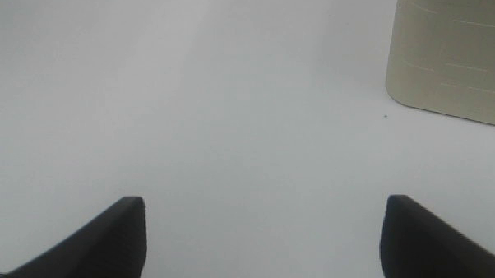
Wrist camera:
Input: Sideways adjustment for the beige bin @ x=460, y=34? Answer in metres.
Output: 0.174 to the right
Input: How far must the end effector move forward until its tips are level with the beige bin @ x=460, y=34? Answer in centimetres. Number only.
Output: 25.3
